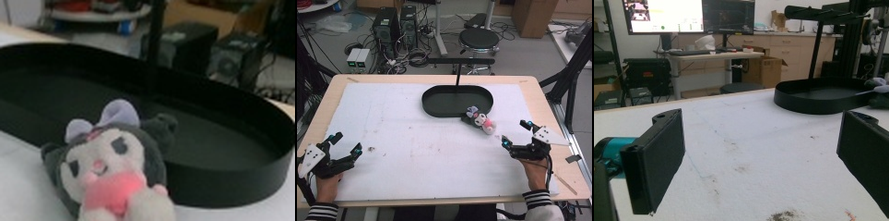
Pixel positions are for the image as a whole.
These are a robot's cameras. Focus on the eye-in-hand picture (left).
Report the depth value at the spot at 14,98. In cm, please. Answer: 38.3
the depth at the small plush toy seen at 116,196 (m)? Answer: 0.188
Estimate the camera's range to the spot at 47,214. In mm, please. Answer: 248
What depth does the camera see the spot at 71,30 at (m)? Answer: 3.014
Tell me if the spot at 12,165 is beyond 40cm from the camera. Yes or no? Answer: no
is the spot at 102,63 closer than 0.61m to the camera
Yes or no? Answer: yes
